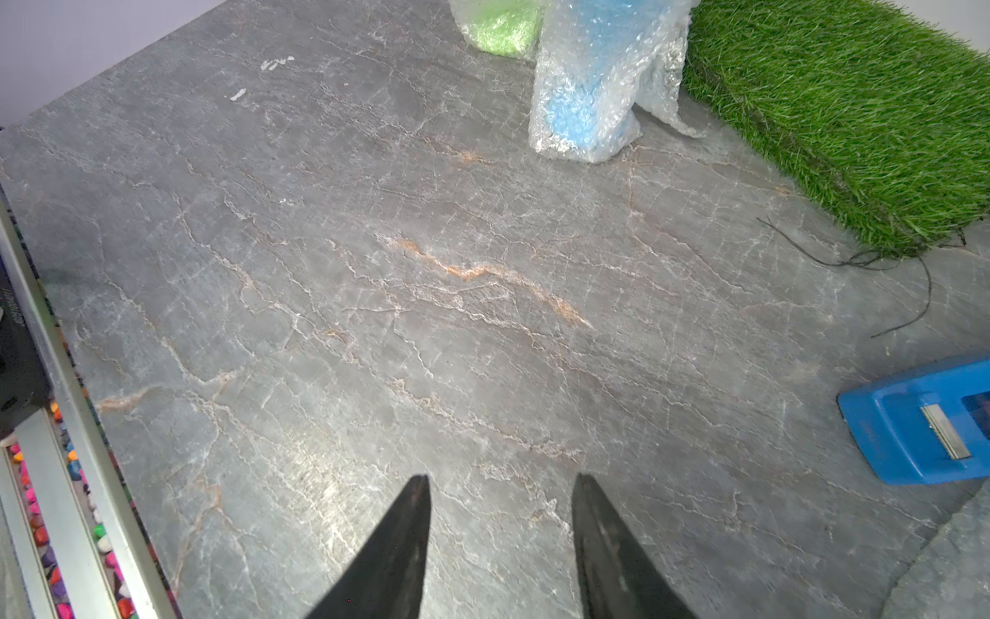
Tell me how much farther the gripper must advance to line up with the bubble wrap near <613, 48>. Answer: Approx. 22.2 cm.
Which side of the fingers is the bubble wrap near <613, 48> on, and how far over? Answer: Right by 7.7 cm.
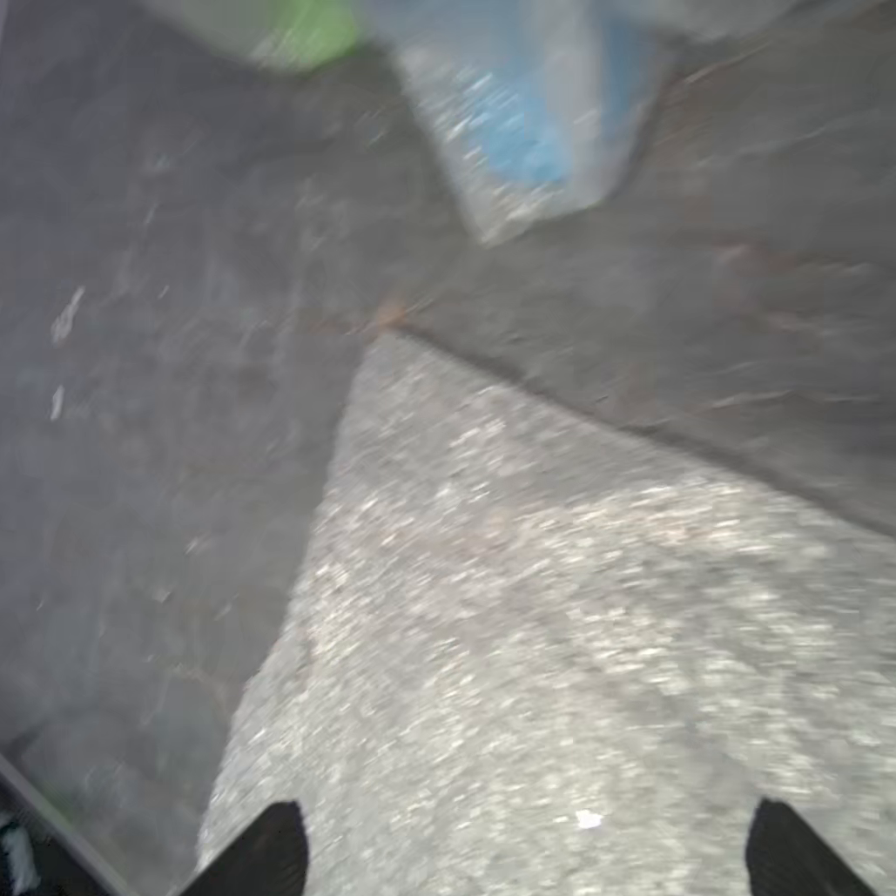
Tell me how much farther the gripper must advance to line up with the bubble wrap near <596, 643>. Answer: Approx. 13.1 cm.
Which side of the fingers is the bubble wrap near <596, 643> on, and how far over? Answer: Right by 2.9 cm.
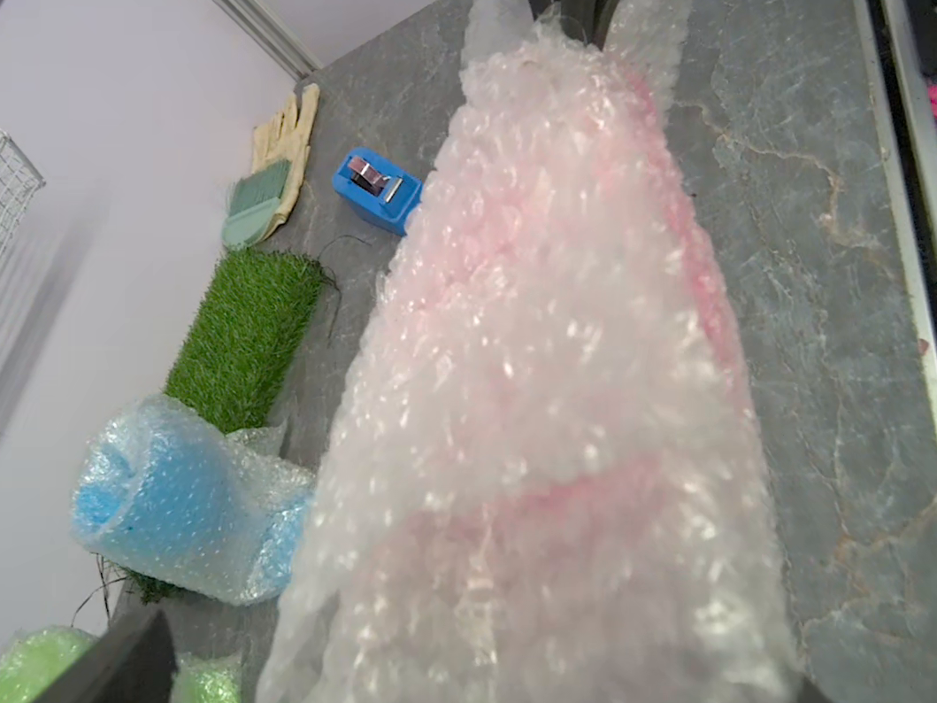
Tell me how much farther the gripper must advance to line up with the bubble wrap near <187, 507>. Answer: Approx. 23.7 cm.
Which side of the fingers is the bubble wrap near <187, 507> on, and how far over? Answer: Left by 15.4 cm.
